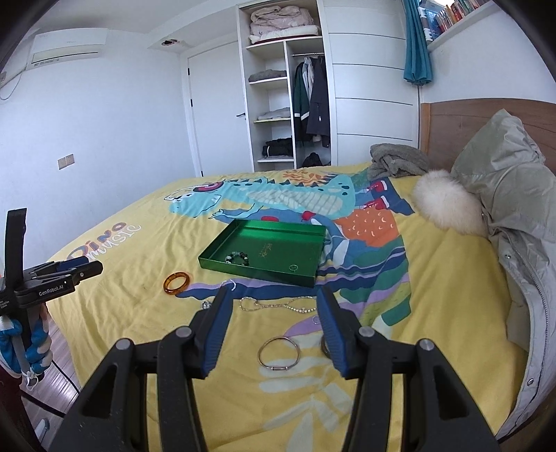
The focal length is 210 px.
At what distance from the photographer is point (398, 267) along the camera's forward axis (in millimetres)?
395

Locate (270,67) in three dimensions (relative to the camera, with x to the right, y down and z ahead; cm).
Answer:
(-4.4, -177.4, 176.8)

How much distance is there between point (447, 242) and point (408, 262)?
0.10m

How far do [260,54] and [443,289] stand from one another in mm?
2287

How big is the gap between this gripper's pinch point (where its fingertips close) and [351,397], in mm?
247

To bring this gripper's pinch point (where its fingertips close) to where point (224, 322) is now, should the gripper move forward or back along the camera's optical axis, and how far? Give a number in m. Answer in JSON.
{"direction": "back", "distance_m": 0.032}

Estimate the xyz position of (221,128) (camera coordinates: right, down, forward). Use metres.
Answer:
(-0.659, -1.304, 2.344)

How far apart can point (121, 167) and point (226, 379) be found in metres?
2.20

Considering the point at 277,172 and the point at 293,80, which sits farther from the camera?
the point at 293,80

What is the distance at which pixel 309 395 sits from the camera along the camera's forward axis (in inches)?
9.45

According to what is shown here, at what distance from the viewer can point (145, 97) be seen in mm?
1692

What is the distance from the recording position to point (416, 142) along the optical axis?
1.31 meters

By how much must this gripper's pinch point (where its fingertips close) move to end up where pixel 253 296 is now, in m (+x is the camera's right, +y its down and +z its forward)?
(-0.048, 0.100, 0.320)

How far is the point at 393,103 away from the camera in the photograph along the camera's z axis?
122.6 cm

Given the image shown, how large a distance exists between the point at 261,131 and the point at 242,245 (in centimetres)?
166.9

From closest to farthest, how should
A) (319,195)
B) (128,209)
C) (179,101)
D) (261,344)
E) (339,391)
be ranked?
(339,391)
(261,344)
(319,195)
(128,209)
(179,101)

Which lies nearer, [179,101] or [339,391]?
[339,391]

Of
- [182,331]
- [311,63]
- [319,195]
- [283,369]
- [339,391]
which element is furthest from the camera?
[311,63]

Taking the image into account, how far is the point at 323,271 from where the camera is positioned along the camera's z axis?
1.603 feet

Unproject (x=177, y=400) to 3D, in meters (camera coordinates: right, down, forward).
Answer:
(-0.030, 0.051, 0.045)

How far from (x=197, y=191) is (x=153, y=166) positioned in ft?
4.57

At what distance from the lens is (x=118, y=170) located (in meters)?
1.62

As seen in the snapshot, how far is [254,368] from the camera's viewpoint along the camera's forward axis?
0.30m

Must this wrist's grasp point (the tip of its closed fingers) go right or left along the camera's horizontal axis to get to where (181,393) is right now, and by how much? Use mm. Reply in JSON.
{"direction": "left", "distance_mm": 30}

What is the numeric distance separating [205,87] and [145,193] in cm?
150.2

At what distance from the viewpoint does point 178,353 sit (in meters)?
0.06

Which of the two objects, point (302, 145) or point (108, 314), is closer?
point (108, 314)
